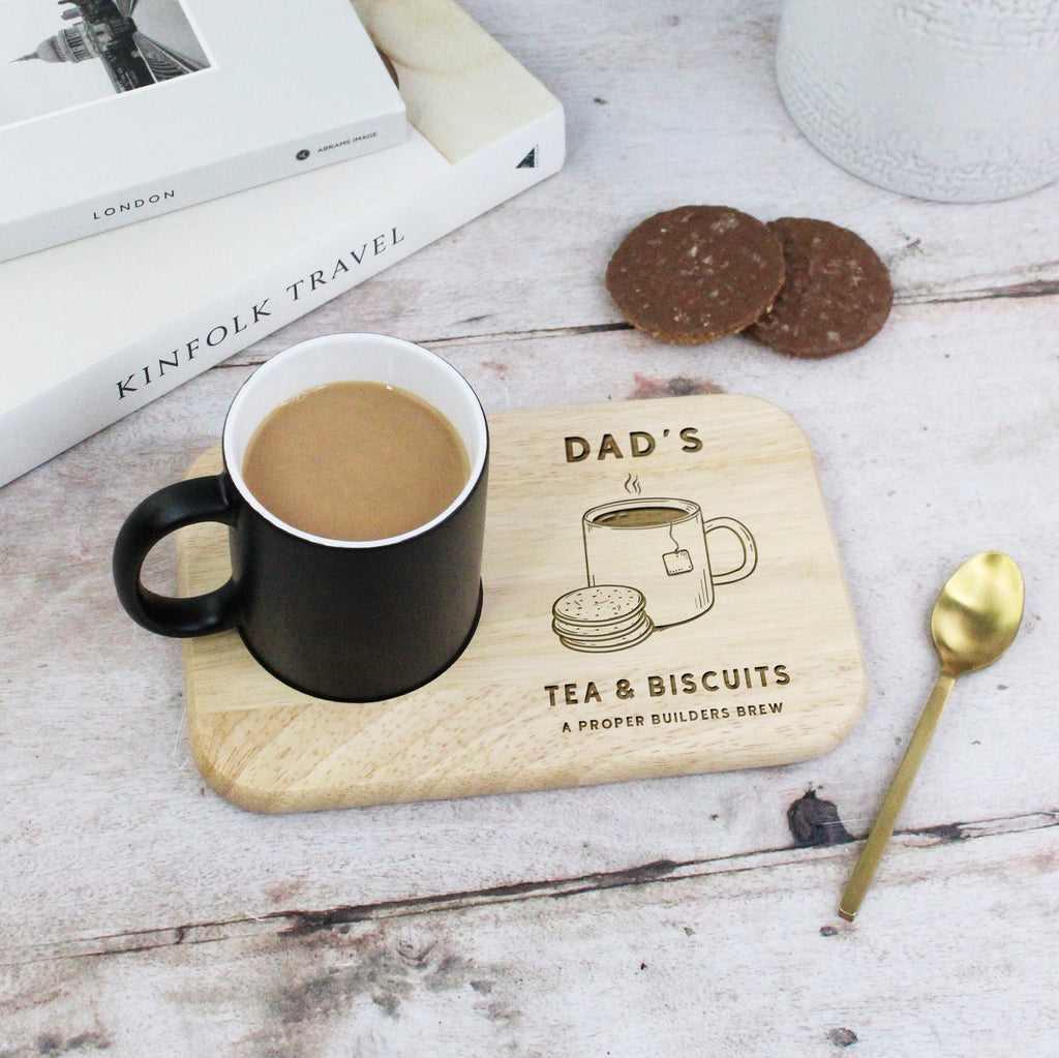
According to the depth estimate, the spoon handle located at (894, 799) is 24 in from the camera.
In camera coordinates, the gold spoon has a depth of 25 in.
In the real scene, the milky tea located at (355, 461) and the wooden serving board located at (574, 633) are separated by 4 in, point to point.
